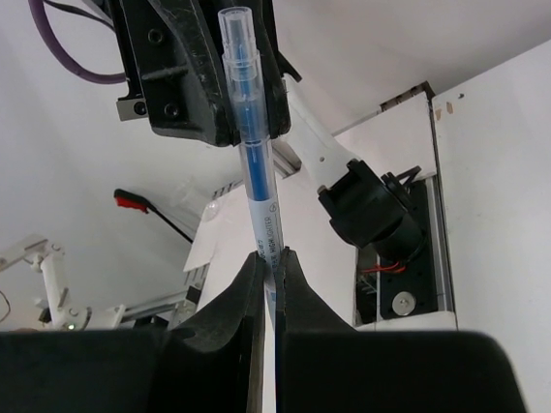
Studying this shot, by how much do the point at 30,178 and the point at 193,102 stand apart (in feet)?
3.815

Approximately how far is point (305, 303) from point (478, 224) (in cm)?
41.9

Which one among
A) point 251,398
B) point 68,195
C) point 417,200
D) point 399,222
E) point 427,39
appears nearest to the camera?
point 251,398

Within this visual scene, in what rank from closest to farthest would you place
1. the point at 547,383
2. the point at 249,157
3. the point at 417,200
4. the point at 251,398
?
1. the point at 251,398
2. the point at 249,157
3. the point at 547,383
4. the point at 417,200

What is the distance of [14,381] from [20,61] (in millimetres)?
973

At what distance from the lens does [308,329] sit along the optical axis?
0.075 meters

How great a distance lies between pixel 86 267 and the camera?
1.485 m

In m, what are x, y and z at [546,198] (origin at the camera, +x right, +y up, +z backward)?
(0.293, 0.008, -0.399)

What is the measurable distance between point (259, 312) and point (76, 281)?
68.68 inches

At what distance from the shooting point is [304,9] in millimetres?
603

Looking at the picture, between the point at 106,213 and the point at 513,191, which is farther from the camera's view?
the point at 106,213

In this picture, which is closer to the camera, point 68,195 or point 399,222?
point 399,222

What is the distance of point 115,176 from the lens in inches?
41.43

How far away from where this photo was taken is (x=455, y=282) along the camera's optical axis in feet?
1.378

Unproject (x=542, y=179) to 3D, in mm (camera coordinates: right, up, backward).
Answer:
(300, 31, -415)

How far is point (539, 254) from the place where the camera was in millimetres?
373

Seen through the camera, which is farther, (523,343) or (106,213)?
(106,213)

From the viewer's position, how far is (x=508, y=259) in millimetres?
393

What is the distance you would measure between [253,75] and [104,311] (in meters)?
1.016

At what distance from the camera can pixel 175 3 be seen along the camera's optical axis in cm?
12.3

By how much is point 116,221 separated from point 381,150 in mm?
907

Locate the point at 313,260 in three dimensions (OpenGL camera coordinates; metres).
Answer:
(0.060, -0.086, -0.607)

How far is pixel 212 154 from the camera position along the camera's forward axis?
0.920m
